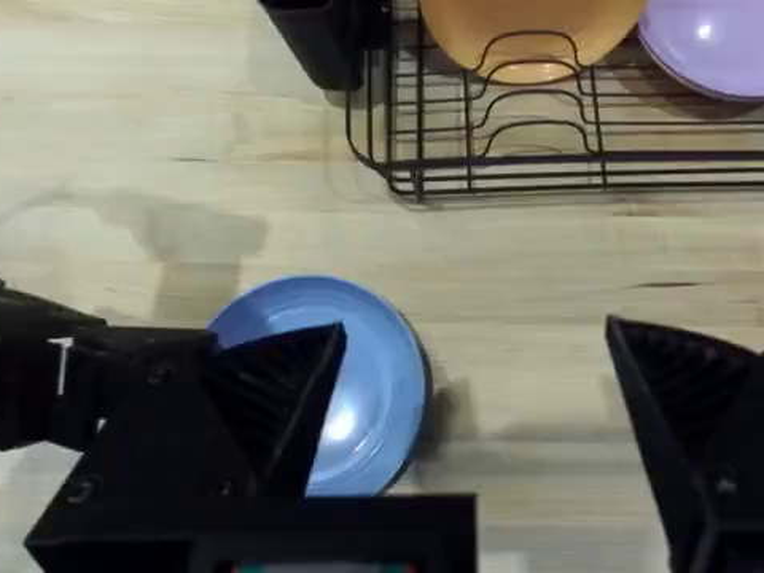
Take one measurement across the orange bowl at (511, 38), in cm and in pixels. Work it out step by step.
Real size ≈ 15.0 cm
Opposite edges: (436, 42), (619, 42)
Apparent size = 619 − 436 = 183 px
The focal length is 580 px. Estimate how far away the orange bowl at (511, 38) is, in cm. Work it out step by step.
Depth = focal length × real size / apparent size = 580 × 15.0 / 183 = 47.5 cm
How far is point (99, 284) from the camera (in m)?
0.464
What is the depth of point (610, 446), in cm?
43.3
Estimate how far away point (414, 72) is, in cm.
51.4
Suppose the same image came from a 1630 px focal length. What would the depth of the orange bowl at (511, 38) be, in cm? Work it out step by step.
Depth = focal length × real size / apparent size = 1630 × 15.0 / 183 = 133.6 cm
